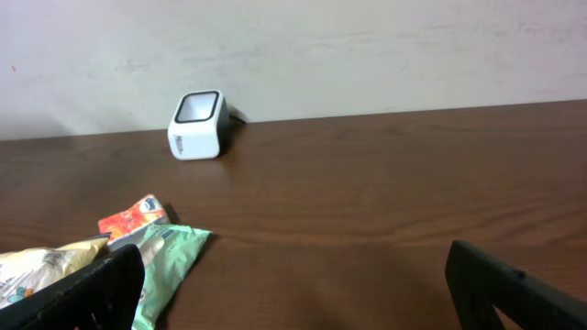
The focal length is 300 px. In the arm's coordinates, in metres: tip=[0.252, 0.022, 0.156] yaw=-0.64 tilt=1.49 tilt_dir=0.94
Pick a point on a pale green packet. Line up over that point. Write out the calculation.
Pale green packet: at (170, 247)
Where the gripper would land: below the image
Gap right in the image ≈ -0.144 m
Gap up in the image ≈ 0.156 m
Image right, in the arm's axes = (cos(yaw), sin(yaw)) = (cos(-0.64), sin(-0.64)) = (0.802, -0.597)
Image up, in the arm's axes = (-sin(yaw), cos(yaw)) = (0.597, 0.802)
Move = gap right * image right + gap up * image up = -0.144 * (0.802, -0.597) + 0.156 * (0.597, 0.802) = (-0.022, 0.211) m
Target = tip + move = (0.252, 0.022) + (-0.022, 0.211) = (0.230, 0.233) m
Distance to move = sqrt((-0.022)^2 + 0.211^2) = 0.212 m
Already lined up (within 0.02 m)? 0.212 >= 0.02, so no
